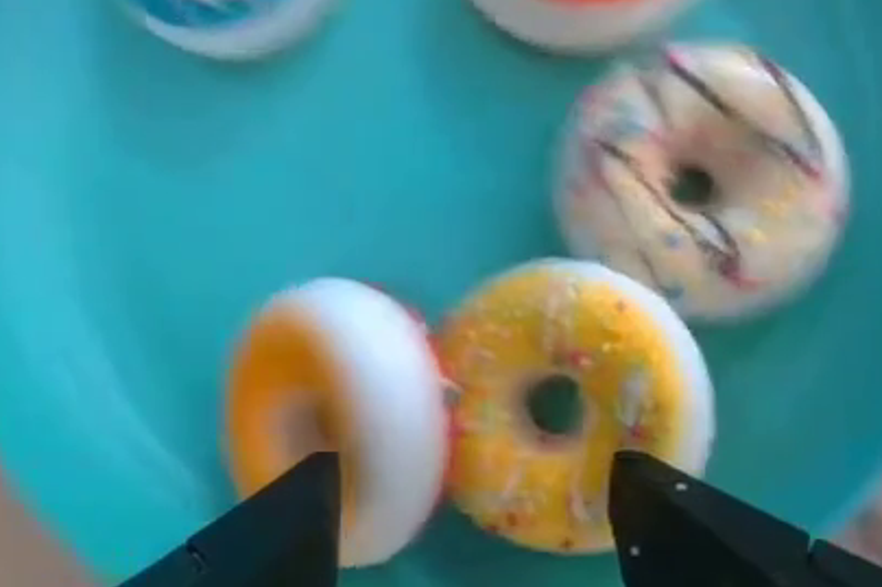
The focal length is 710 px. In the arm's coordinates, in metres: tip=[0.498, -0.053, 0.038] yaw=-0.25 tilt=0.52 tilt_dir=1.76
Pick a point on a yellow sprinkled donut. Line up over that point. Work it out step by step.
Yellow sprinkled donut: at (568, 406)
Where the gripper would land: (499, 486)
Error right in the picture ~ 0.012 m
Error up in the picture ~ 0.013 m
Picture right, in the arm's axes = (cos(yaw), sin(yaw)) = (cos(-0.25), sin(-0.25)) = (0.969, -0.247)
Picture up, in the arm's axes = (-sin(yaw), cos(yaw)) = (0.247, 0.969)
Move = error right * picture right + error up * picture up = 0.012 * (0.969, -0.247) + 0.013 * (0.247, 0.969) = (0.015, 0.010) m
Target = tip + move = (0.498, -0.053) + (0.015, 0.010) = (0.513, -0.043) m
Length of the move = sqrt(0.015**2 + 0.010**2) = 0.018 m
Lined up to begin with (within 0.02 m)? 0.018 < 0.02, so yes
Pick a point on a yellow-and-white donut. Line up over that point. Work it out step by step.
Yellow-and-white donut: at (335, 424)
Where the gripper would land: (499, 486)
Error right in the picture ~ -0.025 m
Error up in the picture ~ 0.010 m
Picture right, in the arm's axes = (cos(yaw), sin(yaw)) = (cos(-0.25), sin(-0.25)) = (0.969, -0.247)
Picture up, in the arm's axes = (-sin(yaw), cos(yaw)) = (0.247, 0.969)
Move = error right * picture right + error up * picture up = -0.025 * (0.969, -0.247) + 0.010 * (0.247, 0.969) = (-0.022, 0.016) m
Target = tip + move = (0.498, -0.053) + (-0.022, 0.016) = (0.476, -0.037) m
Length of the move = sqrt((-0.022)**2 + 0.016**2) = 0.027 m
Lined up to begin with (within 0.02 m)? 0.027 >= 0.02, so no
